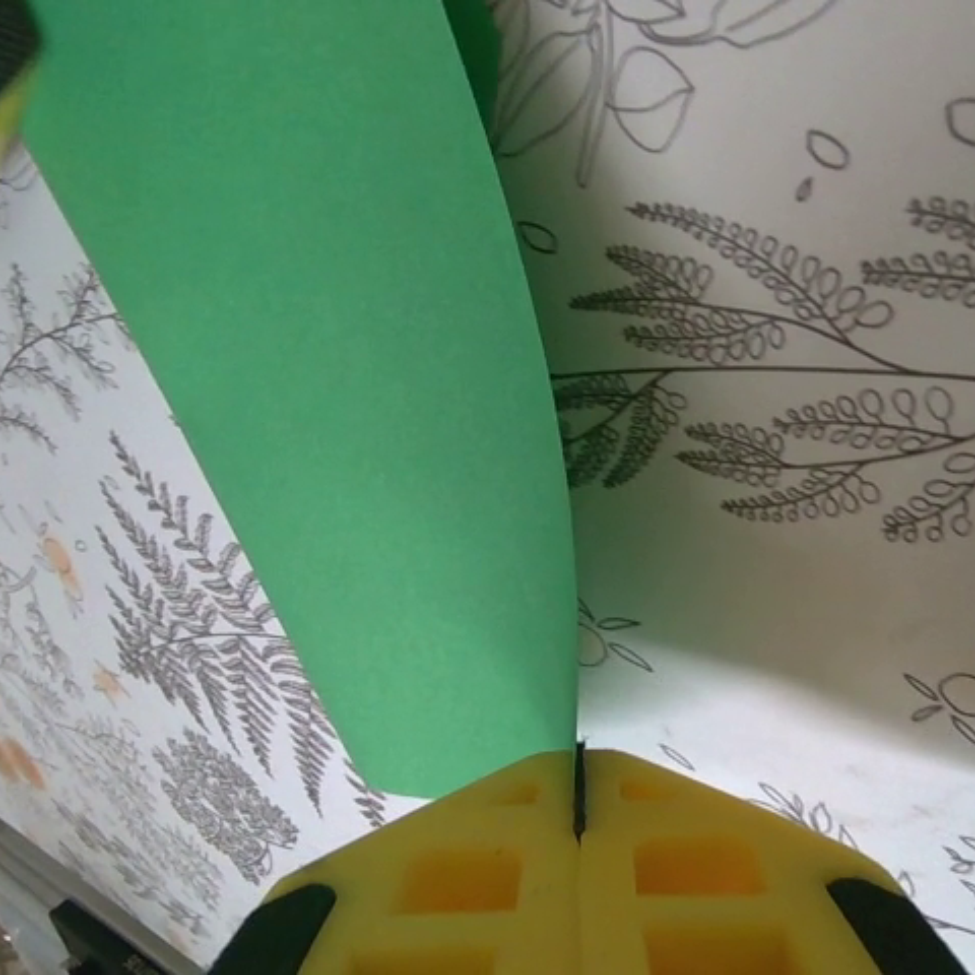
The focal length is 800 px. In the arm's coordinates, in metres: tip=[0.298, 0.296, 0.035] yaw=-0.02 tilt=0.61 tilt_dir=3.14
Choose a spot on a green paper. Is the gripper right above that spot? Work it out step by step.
Green paper: pixel (271, 171)
Spot straight below the gripper: (672, 681)
Error right in the picture: about -0.057 m
Error up in the picture: about 0.065 m
Picture right, in the arm's axes = (cos(yaw), sin(yaw)) = (cos(-0.02), sin(-0.02)) = (1.000, -0.020)
Picture up, in the arm's axes = (-sin(yaw), cos(yaw)) = (0.020, 1.000)
Move = error right * picture right + error up * picture up = -0.057 * (1.000, -0.020) + 0.065 * (0.020, 1.000) = (-0.056, 0.066) m
Target = tip + move = (0.298, 0.296) + (-0.056, 0.066) = (0.242, 0.362) m
Length of the move = sqrt((-0.056)^2 + 0.066^2) = 0.087 m
Lined up (within 0.02 m)? 0.087 >= 0.02, so no
